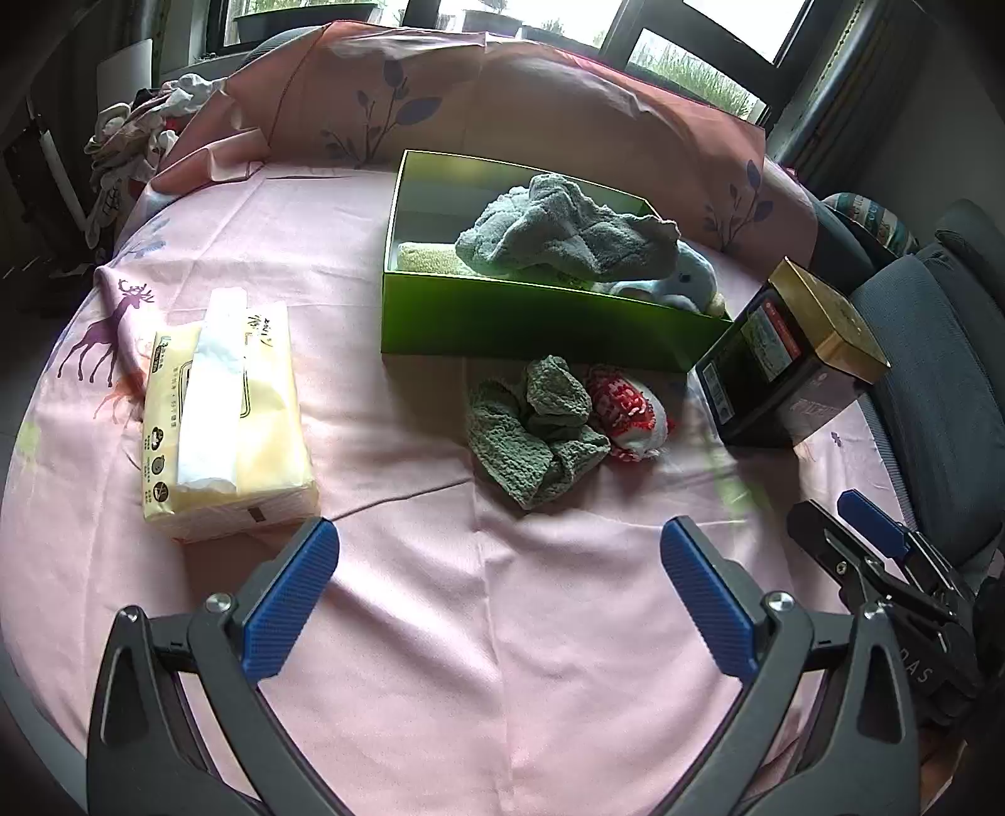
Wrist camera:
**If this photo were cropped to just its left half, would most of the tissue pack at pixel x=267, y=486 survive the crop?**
yes

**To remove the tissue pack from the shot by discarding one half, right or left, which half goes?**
left

